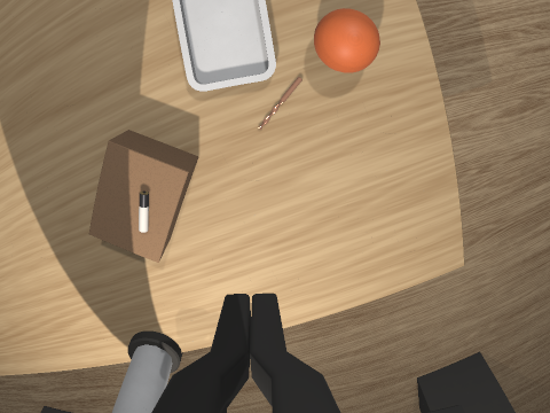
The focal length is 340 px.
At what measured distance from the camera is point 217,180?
1.306 ft

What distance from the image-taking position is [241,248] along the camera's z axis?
17.14 inches

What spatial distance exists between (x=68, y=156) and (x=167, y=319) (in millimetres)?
277

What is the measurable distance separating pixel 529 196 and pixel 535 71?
0.530 m

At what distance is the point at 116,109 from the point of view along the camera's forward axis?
0.358 meters

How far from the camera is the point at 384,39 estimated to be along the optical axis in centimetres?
33.8

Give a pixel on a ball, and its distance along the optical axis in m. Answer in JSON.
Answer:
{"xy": [346, 40], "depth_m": 0.280}

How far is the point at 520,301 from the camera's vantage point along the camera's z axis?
4.715ft

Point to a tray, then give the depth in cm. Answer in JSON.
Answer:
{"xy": [225, 41], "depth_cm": 33.3}

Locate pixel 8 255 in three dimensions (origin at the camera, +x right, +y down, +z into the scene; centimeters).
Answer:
(-43.2, 8.0, 43.3)

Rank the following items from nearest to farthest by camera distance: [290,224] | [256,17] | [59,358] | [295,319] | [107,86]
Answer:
1. [256,17]
2. [107,86]
3. [290,224]
4. [295,319]
5. [59,358]

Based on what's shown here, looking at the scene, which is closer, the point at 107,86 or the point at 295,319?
the point at 107,86

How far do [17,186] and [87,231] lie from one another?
12.9 centimetres

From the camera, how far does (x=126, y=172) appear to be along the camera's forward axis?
0.328 m

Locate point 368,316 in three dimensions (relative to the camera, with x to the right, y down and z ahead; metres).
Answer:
(0.408, 0.474, 1.397)

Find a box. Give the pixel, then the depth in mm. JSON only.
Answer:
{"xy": [134, 176], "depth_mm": 330}

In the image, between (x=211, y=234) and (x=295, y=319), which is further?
(x=295, y=319)

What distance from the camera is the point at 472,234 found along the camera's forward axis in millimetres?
1257

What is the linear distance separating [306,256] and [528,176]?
4.159 feet

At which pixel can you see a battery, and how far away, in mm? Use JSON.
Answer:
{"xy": [143, 211], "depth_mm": 335}

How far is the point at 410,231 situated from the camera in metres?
0.434
